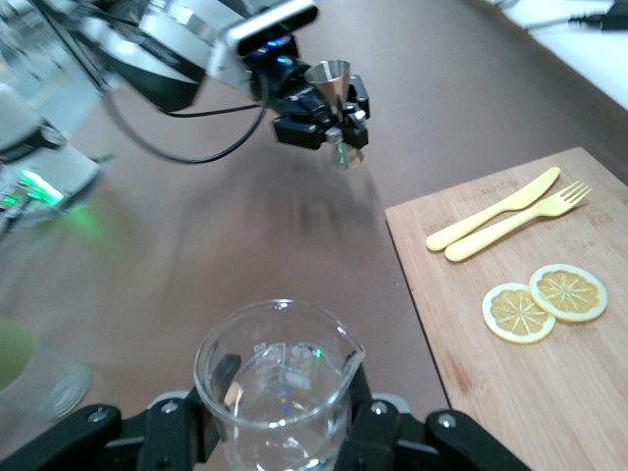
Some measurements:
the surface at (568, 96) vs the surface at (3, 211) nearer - the surface at (568, 96)
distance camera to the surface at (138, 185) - 78.4 centimeters
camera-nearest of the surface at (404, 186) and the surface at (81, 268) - the surface at (404, 186)
